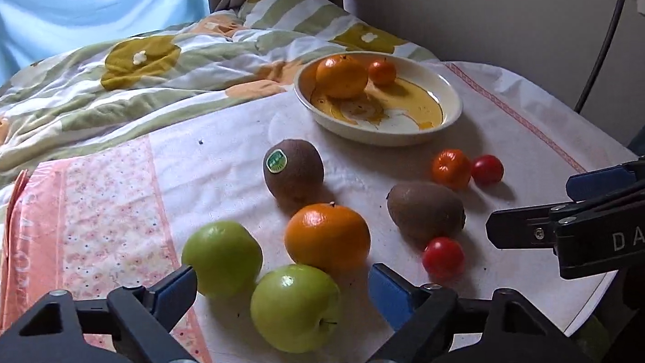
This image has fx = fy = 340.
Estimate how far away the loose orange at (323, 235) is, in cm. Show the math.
Real size ≈ 5.9 cm
Edges: (287, 223), (369, 251)
Size in the image = √((369 − 287)² + (251 − 223)²) = 87 px
Distance = focal length × real size / size in the image = 340 × 5.9 / 87 = 23.1 cm
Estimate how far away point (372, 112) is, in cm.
37.3
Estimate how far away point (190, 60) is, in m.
0.824
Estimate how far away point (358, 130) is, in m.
0.305
